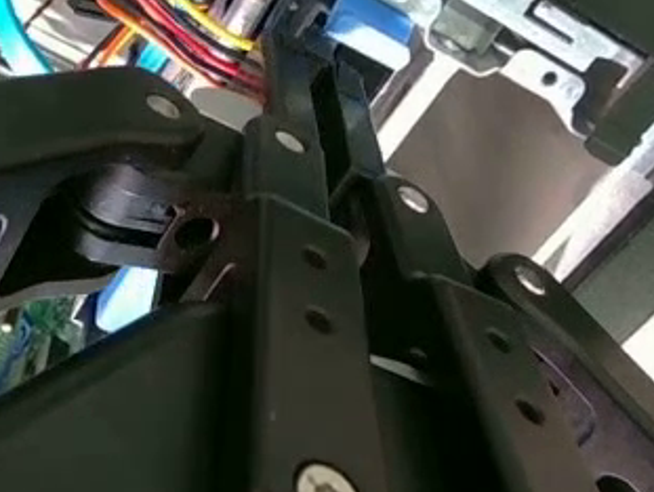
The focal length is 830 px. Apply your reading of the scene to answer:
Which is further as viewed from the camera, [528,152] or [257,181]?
[528,152]

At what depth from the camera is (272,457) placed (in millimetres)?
69

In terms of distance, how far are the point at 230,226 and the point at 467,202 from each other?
0.551ft

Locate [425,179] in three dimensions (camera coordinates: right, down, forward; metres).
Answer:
(0.034, -0.024, 0.296)

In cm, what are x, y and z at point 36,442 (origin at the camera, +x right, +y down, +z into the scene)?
(-2.3, 1.6, 6.7)

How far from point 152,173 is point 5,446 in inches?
1.95

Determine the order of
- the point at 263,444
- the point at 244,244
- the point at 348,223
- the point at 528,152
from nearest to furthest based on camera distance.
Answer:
1. the point at 263,444
2. the point at 244,244
3. the point at 348,223
4. the point at 528,152

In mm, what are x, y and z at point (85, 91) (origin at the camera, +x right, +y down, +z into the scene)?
(-31, -20, 103)

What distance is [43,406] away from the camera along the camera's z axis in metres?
0.07

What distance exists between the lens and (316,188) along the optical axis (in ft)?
0.38

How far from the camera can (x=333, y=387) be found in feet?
0.26

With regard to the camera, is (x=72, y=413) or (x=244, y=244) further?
(x=244, y=244)

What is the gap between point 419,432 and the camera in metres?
0.09

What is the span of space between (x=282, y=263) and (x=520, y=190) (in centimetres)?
14.5

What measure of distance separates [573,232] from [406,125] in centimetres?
4.0

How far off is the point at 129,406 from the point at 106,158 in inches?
1.47

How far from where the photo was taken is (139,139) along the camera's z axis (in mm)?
102

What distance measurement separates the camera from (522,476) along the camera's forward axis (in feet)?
0.26

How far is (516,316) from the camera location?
0.11 meters

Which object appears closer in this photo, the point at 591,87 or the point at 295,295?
the point at 295,295

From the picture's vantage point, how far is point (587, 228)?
0.18m

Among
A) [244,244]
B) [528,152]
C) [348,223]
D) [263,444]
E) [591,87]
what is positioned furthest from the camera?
[528,152]
